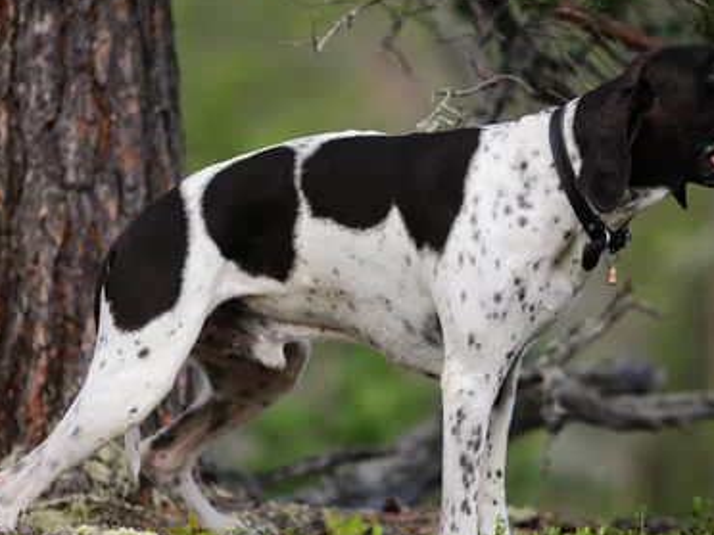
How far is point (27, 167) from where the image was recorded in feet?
45.1

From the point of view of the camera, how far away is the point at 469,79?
16.3 m

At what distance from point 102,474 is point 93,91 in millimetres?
1875

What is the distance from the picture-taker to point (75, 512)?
41.7 ft

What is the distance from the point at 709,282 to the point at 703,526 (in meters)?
29.3

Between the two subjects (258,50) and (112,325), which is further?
(258,50)

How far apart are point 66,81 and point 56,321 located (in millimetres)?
1166

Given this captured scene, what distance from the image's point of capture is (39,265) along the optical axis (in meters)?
13.7

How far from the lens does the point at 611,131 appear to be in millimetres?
10157

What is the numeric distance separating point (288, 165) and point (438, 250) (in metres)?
1.01

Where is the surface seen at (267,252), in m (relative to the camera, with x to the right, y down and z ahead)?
(-0.36, -0.06, 11.38)

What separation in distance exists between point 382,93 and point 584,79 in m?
36.0

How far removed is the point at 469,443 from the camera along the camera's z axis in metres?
10.5

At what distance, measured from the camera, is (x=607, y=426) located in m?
18.4

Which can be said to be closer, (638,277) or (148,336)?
(148,336)

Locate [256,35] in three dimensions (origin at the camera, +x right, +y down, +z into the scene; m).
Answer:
(-1.71, -3.94, 48.16)

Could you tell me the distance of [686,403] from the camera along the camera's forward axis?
18.3 meters

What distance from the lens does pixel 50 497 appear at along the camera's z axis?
13.2m

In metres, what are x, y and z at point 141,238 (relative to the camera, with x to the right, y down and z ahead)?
(-0.87, -0.12, 11.42)

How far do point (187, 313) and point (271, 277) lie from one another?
1.41 ft

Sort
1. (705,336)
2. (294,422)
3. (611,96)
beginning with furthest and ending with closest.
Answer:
1. (705,336)
2. (294,422)
3. (611,96)

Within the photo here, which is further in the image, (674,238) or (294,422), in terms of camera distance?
(674,238)

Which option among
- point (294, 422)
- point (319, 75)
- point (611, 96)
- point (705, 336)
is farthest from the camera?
point (319, 75)
